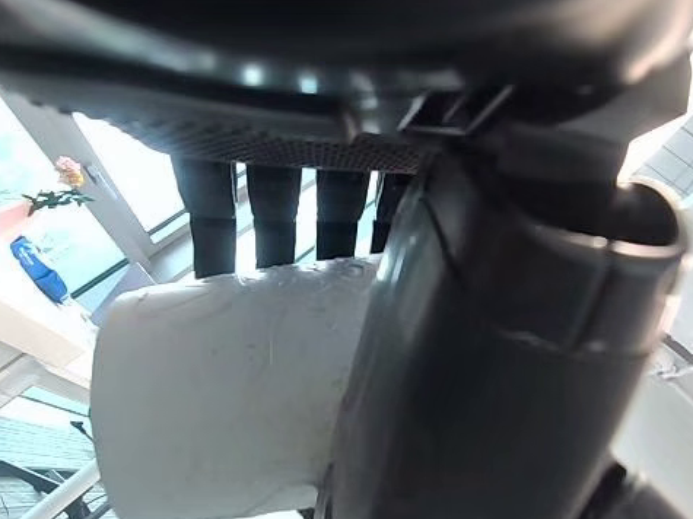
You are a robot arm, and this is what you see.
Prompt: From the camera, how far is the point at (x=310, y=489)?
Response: About 3.3 in.

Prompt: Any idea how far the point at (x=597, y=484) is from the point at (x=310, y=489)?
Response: About 2.1 in.

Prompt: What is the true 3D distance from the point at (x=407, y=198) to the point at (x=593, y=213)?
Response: About 0.9 in.

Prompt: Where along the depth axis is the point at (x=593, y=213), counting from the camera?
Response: About 2.0 in.

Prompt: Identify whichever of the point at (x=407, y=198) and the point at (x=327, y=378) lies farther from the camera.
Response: The point at (x=327, y=378).

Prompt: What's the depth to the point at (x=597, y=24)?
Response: About 1.7 in.

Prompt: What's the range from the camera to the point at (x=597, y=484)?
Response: About 3.1 in.

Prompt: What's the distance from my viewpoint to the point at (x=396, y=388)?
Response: About 2.3 in.

